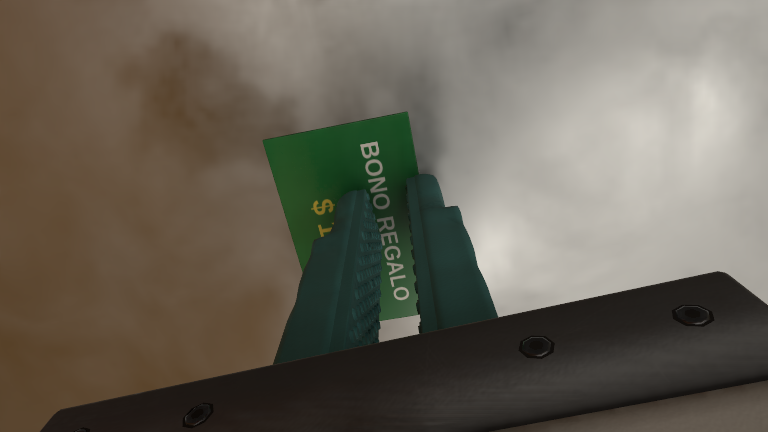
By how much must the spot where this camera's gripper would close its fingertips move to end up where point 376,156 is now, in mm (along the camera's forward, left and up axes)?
(-9, 6, 20)

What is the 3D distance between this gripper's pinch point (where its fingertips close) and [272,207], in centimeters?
4.7

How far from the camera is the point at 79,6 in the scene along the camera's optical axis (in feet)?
0.522

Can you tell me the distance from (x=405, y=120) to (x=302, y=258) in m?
0.069

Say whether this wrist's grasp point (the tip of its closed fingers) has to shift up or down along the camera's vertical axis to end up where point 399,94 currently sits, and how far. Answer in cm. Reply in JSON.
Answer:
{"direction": "up", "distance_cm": 4.1}

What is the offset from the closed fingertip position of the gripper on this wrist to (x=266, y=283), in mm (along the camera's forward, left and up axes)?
(15, 53, -30)

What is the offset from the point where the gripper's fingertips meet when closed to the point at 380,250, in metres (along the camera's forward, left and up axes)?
(-0.004, 0.005, -0.015)

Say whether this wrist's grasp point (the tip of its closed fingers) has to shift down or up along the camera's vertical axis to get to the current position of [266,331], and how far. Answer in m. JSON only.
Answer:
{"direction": "down", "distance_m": 0.052}

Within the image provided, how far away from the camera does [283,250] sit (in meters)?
0.194

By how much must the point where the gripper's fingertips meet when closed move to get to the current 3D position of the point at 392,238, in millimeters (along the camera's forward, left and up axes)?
(5, 0, -11)

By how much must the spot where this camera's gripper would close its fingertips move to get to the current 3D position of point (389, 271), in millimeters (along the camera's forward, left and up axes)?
(11, 1, -24)

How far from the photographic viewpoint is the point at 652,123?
17.2 centimetres

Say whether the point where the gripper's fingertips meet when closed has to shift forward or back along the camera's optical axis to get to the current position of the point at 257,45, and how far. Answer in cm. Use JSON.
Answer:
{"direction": "back", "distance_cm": 2.2}

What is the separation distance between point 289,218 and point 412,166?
5.2 centimetres

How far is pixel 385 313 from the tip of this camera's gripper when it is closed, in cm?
4.7

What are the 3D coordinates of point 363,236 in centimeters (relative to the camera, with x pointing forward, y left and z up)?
(14.8, 0.6, -0.6)

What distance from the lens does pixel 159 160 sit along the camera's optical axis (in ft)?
0.590

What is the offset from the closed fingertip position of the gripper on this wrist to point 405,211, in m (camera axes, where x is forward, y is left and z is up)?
(0.000, -0.005, 0.000)

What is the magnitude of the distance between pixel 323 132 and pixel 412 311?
0.084 metres

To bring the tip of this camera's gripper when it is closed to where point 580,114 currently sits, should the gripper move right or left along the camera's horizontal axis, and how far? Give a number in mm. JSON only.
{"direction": "right", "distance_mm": 66}
